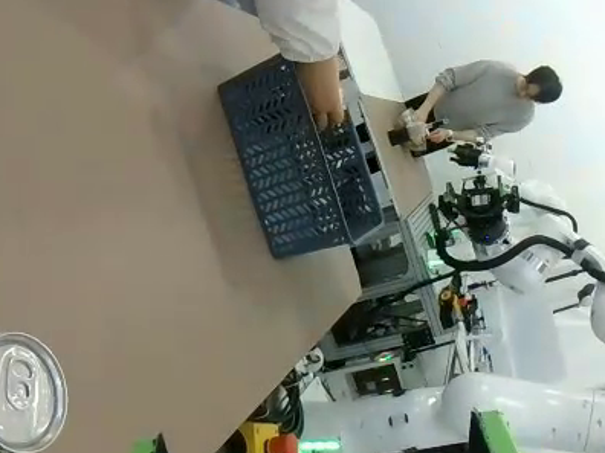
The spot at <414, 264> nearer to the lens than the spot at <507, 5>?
Yes.
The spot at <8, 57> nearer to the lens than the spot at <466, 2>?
Yes.
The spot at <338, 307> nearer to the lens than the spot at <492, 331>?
Yes.
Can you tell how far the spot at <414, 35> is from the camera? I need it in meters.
4.55 m.
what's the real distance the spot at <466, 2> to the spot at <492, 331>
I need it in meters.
2.81 m.
